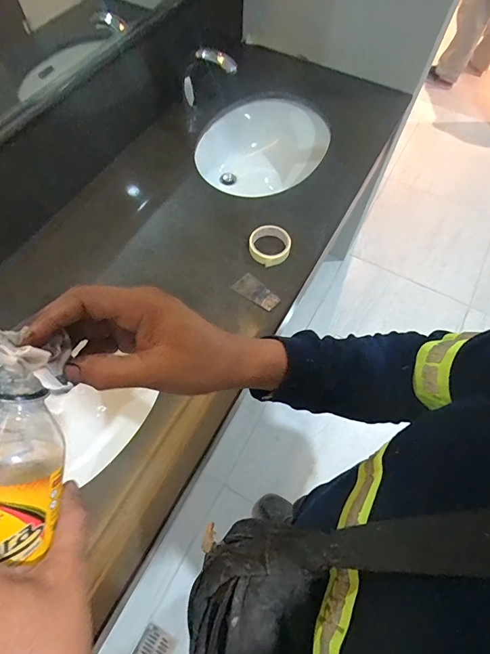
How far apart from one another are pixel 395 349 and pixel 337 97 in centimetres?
118.8

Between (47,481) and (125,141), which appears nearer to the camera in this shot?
(47,481)

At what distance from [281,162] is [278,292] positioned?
23.69 inches

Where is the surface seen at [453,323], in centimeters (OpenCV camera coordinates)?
(101.7, -1.5, 183.0)

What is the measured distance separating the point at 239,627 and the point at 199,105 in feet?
3.74

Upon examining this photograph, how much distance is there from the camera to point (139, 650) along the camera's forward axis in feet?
3.90

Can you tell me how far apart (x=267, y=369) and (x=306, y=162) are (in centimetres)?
105.5

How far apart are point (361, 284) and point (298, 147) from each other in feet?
2.87

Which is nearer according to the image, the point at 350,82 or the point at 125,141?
the point at 125,141

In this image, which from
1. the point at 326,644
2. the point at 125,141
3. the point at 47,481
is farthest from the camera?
the point at 125,141

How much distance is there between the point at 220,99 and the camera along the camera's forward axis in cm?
105.2

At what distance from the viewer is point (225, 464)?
1.39 meters

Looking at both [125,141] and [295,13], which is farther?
[295,13]

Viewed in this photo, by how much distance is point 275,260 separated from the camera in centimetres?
82.1

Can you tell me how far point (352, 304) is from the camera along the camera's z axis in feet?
6.05

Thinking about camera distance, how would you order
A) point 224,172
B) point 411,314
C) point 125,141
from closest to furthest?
point 125,141 → point 224,172 → point 411,314

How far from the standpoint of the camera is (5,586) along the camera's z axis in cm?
19.9

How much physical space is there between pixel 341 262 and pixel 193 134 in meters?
1.02

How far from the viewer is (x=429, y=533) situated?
22.5 centimetres

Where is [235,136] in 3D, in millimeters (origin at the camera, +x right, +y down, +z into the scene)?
(-28, -585, 1154)

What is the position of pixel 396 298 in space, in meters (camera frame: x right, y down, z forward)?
(0.744, -0.138, 1.840)

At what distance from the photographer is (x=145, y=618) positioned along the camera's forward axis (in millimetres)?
1221

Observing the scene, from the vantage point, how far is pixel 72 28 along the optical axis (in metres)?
1.28
